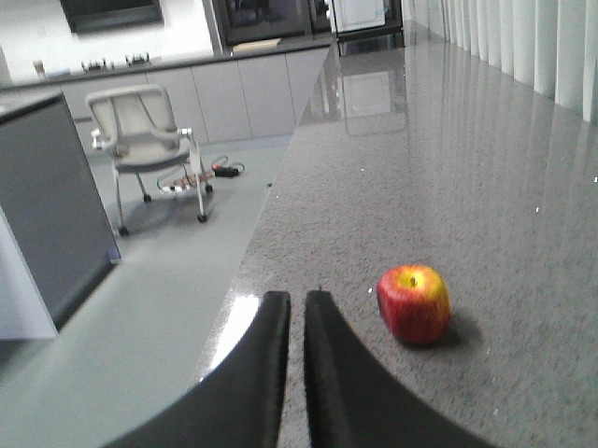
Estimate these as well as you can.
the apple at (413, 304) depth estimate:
430mm
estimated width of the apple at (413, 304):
66mm
